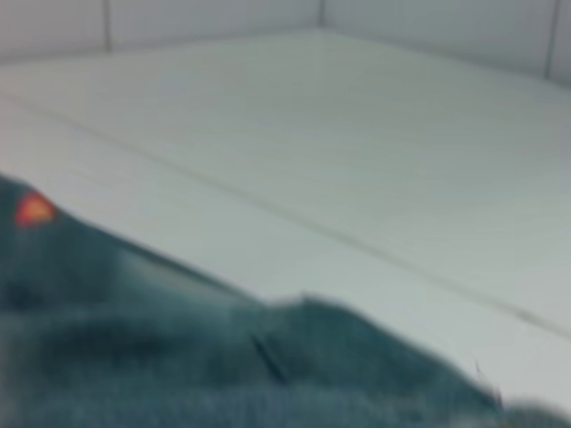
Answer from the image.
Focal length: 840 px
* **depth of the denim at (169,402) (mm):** 364
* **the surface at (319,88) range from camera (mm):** 974
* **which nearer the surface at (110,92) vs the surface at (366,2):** surface at (110,92)
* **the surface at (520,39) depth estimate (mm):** 1076
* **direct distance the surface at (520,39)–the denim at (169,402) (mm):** 851
